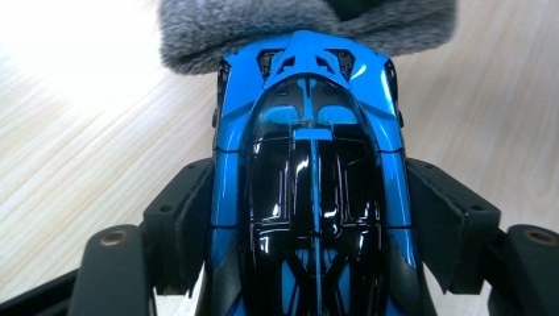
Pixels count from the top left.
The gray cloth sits 124 millimeters from the camera.
